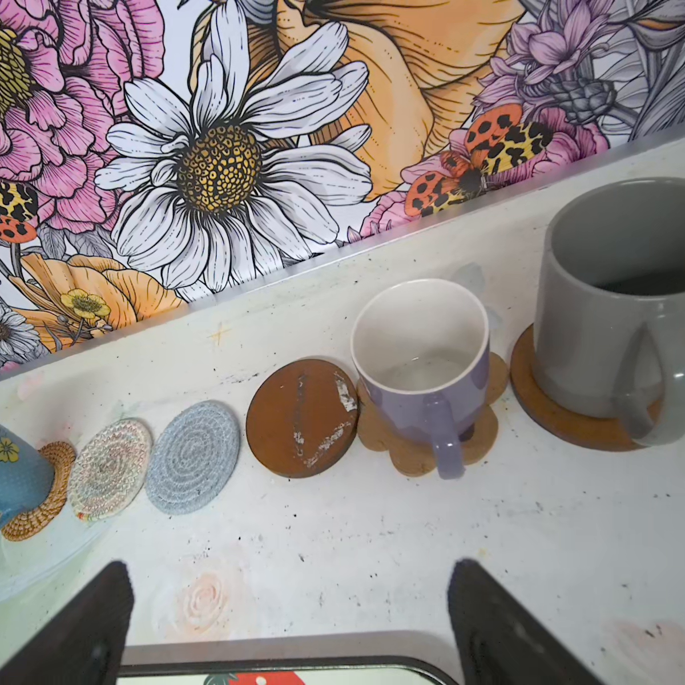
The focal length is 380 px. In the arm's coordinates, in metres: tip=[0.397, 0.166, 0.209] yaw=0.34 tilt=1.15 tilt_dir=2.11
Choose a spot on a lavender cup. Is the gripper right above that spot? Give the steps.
Lavender cup: pixel (420, 336)
Spot straight below the gripper: (411, 633)
Offset right in the picture ≈ 0.047 m
Offset up in the picture ≈ 0.181 m
Picture right, in the arm's axes = (cos(yaw), sin(yaw)) = (cos(0.34), sin(0.34)) = (0.943, 0.333)
Picture up, in the arm's axes = (-sin(yaw), cos(yaw)) = (-0.333, 0.943)
Move = offset right * picture right + offset up * picture up = 0.047 * (0.943, 0.333) + 0.181 * (-0.333, 0.943) = (-0.016, 0.186) m
Target = tip + move = (0.397, 0.166) + (-0.016, 0.186) = (0.381, 0.352) m
Length of the move = sqrt((-0.016)^2 + 0.186^2) = 0.187 m
Lined up (within 0.02 m)? 0.187 >= 0.02, so no
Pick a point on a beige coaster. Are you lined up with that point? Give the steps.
Beige coaster: pixel (412, 458)
Spot straight below the gripper: (411, 633)
Offset right in the picture ≈ 0.021 m
Offset up in the picture ≈ 0.106 m
Picture right, in the arm's axes = (cos(yaw), sin(yaw)) = (cos(0.34), sin(0.34)) = (0.943, 0.333)
Picture up, in the arm's axes = (-sin(yaw), cos(yaw)) = (-0.333, 0.943)
Move = offset right * picture right + offset up * picture up = 0.021 * (0.943, 0.333) + 0.106 * (-0.333, 0.943) = (-0.015, 0.107) m
Target = tip + move = (0.397, 0.166) + (-0.015, 0.107) = (0.382, 0.273) m
Length of the move = sqrt((-0.015)^2 + 0.107^2) = 0.108 m
Lined up (within 0.02 m)? 0.108 >= 0.02, so no
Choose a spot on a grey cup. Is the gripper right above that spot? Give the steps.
Grey cup: pixel (652, 246)
Spot straight below the gripper: (411, 633)
Offset right in the picture ≈ 0.180 m
Offset up in the picture ≈ 0.166 m
Picture right, in the arm's axes = (cos(yaw), sin(yaw)) = (cos(0.34), sin(0.34)) = (0.943, 0.333)
Picture up, in the arm's axes = (-sin(yaw), cos(yaw)) = (-0.333, 0.943)
Move = offset right * picture right + offset up * picture up = 0.180 * (0.943, 0.333) + 0.166 * (-0.333, 0.943) = (0.114, 0.216) m
Target = tip + move = (0.397, 0.166) + (0.114, 0.216) = (0.511, 0.382) m
Length of the move = sqrt(0.114^2 + 0.216^2) = 0.244 m
Lined up (within 0.02 m)? 0.244 >= 0.02, so no
